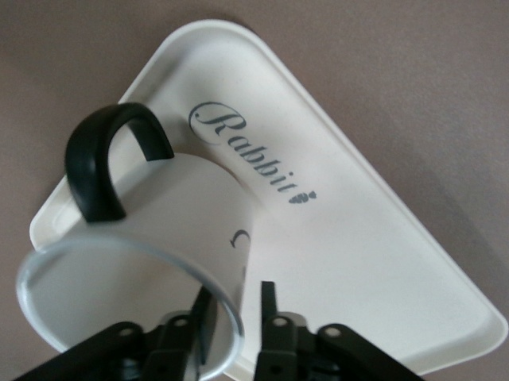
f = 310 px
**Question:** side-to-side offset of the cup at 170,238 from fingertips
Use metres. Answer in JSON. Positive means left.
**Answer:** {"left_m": 0.021}

